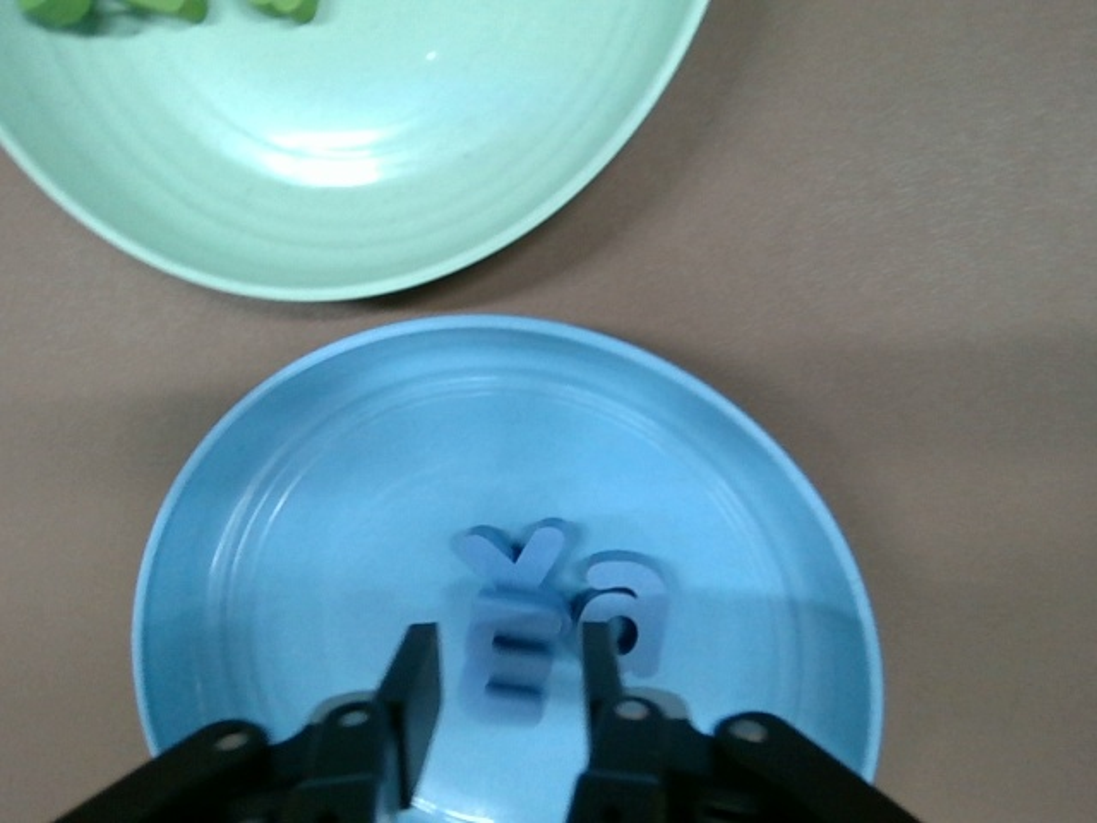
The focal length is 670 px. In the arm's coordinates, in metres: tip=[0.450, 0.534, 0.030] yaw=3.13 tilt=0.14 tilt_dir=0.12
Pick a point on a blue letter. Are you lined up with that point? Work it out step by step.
Blue letter: pixel (515, 645)
Where the gripper would land: (524, 616)
Error right in the picture ≈ -0.003 m
Error up in the picture ≈ -0.009 m
Picture right, in the arm's axes = (cos(yaw), sin(yaw)) = (cos(3.13), sin(3.13)) = (-1.000, 0.012)
Picture up, in the arm's axes = (-sin(yaw), cos(yaw)) = (-0.012, -1.000)
Move = error right × picture right + error up × picture up = -0.003 × (-1.000, 0.012) + (-0.009) × (-0.012, -1.000) = (0.003, 0.009) m
New position = tip + move = (0.450, 0.534) + (0.003, 0.009) = (0.453, 0.543) m
Distance to move = √(0.003² + 0.009²) = 0.009 m
Lined up (within 0.02 m)? 0.009 < 0.02, so yes
